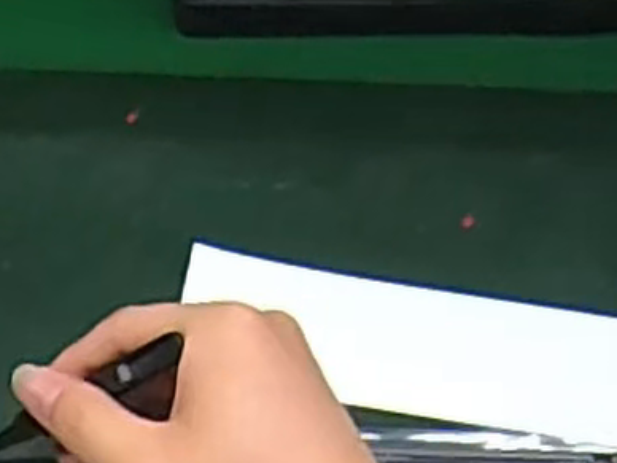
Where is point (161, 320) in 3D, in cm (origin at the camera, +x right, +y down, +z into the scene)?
(-4.6, 2.8, 35.4)

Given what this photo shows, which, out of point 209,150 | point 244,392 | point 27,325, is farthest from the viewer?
point 209,150

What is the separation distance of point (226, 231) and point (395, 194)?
78 millimetres

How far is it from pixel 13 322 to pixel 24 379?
0.313 feet

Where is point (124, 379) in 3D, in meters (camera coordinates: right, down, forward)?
(-0.058, 0.047, 0.359)

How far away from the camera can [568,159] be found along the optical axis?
52.9 cm

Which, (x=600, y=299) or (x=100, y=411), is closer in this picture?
(x=100, y=411)

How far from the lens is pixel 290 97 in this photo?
52.9 centimetres

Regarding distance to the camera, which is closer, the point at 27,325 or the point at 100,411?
the point at 100,411

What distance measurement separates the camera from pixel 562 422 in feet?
1.479

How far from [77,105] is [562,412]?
0.817 ft

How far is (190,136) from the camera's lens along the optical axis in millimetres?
509

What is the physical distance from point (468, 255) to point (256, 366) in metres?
0.176

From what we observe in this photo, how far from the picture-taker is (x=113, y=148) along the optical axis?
1.644ft

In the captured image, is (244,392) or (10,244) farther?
(10,244)

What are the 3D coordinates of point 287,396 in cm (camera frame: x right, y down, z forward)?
(-0.6, 4.9, 34.0)

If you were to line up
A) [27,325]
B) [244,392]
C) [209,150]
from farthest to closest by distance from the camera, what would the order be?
1. [209,150]
2. [27,325]
3. [244,392]

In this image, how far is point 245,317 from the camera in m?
0.349

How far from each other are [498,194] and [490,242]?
27 mm

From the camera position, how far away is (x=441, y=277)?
1.609ft

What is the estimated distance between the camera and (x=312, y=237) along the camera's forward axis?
0.486m

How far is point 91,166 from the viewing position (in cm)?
49.5

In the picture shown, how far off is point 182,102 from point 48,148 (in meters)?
0.065
